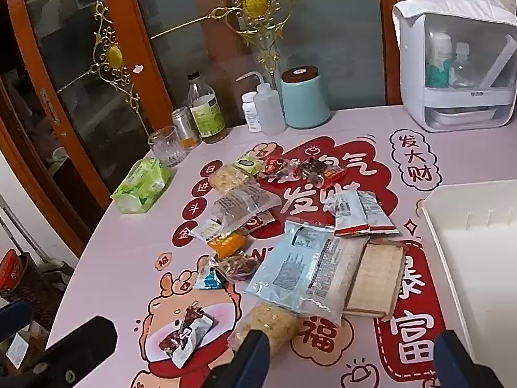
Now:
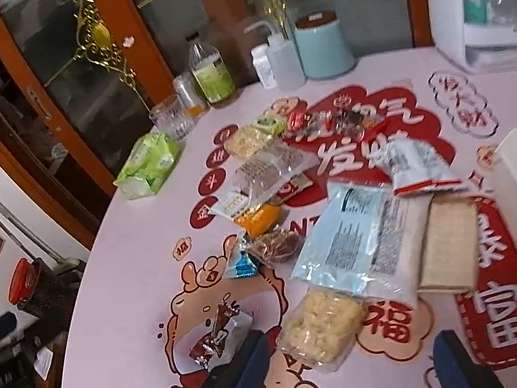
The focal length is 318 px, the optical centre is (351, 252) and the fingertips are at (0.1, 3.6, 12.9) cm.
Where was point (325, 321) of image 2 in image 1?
[267, 327]
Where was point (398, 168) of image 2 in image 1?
[341, 214]
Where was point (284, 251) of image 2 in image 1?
[243, 271]
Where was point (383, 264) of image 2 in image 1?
[318, 289]
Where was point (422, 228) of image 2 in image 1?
[355, 263]
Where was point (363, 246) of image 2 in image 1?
[304, 273]
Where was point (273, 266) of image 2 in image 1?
[233, 282]
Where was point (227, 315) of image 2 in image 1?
[192, 317]
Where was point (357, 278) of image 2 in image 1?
[295, 297]
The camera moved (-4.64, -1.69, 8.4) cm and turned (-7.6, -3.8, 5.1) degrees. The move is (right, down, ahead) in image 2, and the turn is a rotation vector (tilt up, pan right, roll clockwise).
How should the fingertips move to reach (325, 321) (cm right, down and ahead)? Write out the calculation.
In image 1: (267, 327)
Lens distortion: too large to triangulate
Estimated depth ~ 30.1 cm
Right of the camera = (x - centre x) * depth / focal length = (325 - 351) * 30.1 / 318 = -2.5 cm
Down from the camera = (y - centre y) * depth / focal length = (321 - 252) * 30.1 / 318 = 6.5 cm
Offset = (right, down, depth) - fingertips = (-2.5, 6.5, 30.1) - (0.1, 3.6, 12.9) = (-2.6, 2.9, 17.2) cm
Between the fingers? no
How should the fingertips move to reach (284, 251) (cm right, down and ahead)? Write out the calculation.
In image 1: (243, 271)
Lens distortion: too large to triangulate
Estimated depth ~ 35.4 cm
Right of the camera = (x - centre x) * depth / focal length = (284 - 351) * 35.4 / 318 = -7.5 cm
Down from the camera = (y - centre y) * depth / focal length = (251 - 252) * 35.4 / 318 = -0.1 cm
Offset = (right, down, depth) - fingertips = (-7.5, -0.1, 35.4) - (0.1, 3.6, 12.9) = (-7.6, -3.7, 22.5) cm
Between the fingers? no
